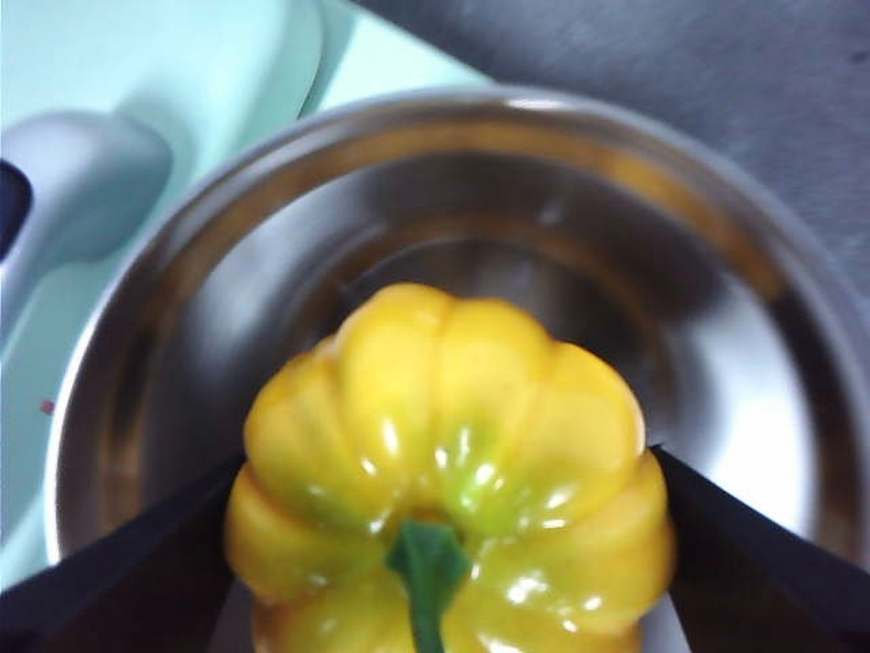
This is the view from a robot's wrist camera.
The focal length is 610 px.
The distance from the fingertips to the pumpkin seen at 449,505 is 0.032 meters.
